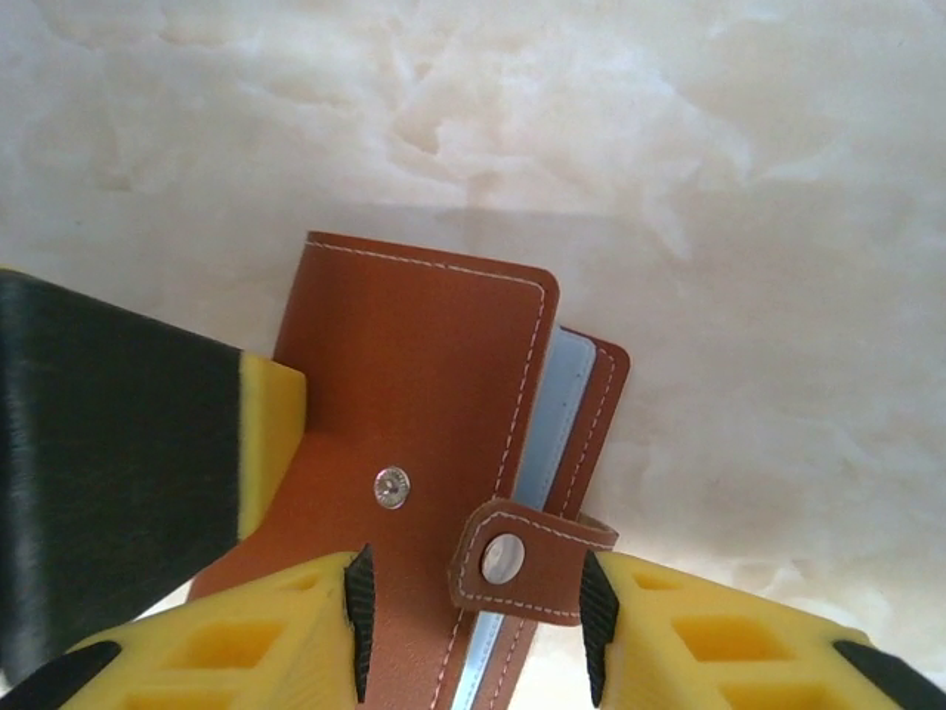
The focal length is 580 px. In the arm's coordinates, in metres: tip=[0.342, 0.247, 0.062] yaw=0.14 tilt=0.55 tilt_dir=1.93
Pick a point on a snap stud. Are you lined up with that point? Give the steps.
Snap stud: at (392, 482)
Spot straight below the gripper: (490, 550)
Error right in the picture ~ -0.023 m
Error up in the picture ~ 0.012 m
Picture right, in the arm's axes = (cos(yaw), sin(yaw)) = (cos(0.14), sin(0.14)) = (0.990, 0.140)
Picture up, in the arm's axes = (-sin(yaw), cos(yaw)) = (-0.140, 0.990)
Move = error right * picture right + error up * picture up = -0.023 * (0.990, 0.140) + 0.012 * (-0.140, 0.990) = (-0.024, 0.009) m
New position = tip + move = (0.342, 0.247) + (-0.024, 0.009) = (0.318, 0.256) m
Distance to move = sqrt((-0.024)**2 + 0.009**2) = 0.026 m
Lined up (within 0.02 m)? 0.026 >= 0.02, so no
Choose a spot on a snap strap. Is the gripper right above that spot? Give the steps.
Snap strap: at (518, 562)
Spot straight below the gripper: (490, 550)
Error right in the picture ~ 0.005 m
Error up in the picture ~ -0.004 m
Picture right, in the arm's axes = (cos(yaw), sin(yaw)) = (cos(0.14), sin(0.14)) = (0.990, 0.140)
Picture up, in the arm's axes = (-sin(yaw), cos(yaw)) = (-0.140, 0.990)
Move = error right * picture right + error up * picture up = 0.005 * (0.990, 0.140) + (-0.004) * (-0.140, 0.990) = (0.006, -0.003) m
New position = tip + move = (0.342, 0.247) + (0.006, -0.003) = (0.348, 0.244) m
Distance to move = sqrt(0.006**2 + (-0.003)**2) = 0.007 m
Lined up (within 0.02 m)? 0.007 < 0.02, so yes
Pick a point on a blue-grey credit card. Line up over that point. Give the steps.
Blue-grey credit card: at (550, 429)
Spot straight below the gripper: (490, 550)
Error right in the picture ~ 0.011 m
Error up in the picture ~ 0.023 m
Picture right, in the arm's axes = (cos(yaw), sin(yaw)) = (cos(0.14), sin(0.14)) = (0.990, 0.140)
Picture up, in the arm's axes = (-sin(yaw), cos(yaw)) = (-0.140, 0.990)
Move = error right * picture right + error up * picture up = 0.011 * (0.990, 0.140) + 0.023 * (-0.140, 0.990) = (0.008, 0.024) m
New position = tip + move = (0.342, 0.247) + (0.008, 0.024) = (0.350, 0.271) m
Distance to move = sqrt(0.008**2 + 0.024**2) = 0.025 m
Already lined up (within 0.02 m)? 0.025 >= 0.02, so no
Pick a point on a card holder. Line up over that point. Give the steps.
Card holder: at (416, 372)
Spot straight below the gripper: (490, 550)
Error right in the picture ~ -0.017 m
Error up in the picture ~ 0.036 m
Picture right, in the arm's axes = (cos(yaw), sin(yaw)) = (cos(0.14), sin(0.14)) = (0.990, 0.140)
Picture up, in the arm's axes = (-sin(yaw), cos(yaw)) = (-0.140, 0.990)
Move = error right * picture right + error up * picture up = -0.017 * (0.990, 0.140) + 0.036 * (-0.140, 0.990) = (-0.022, 0.033) m
New position = tip + move = (0.342, 0.247) + (-0.022, 0.033) = (0.320, 0.280) m
Distance to move = sqrt((-0.022)**2 + 0.033**2) = 0.040 m
Already lined up (within 0.02 m)? 0.040 >= 0.02, so no
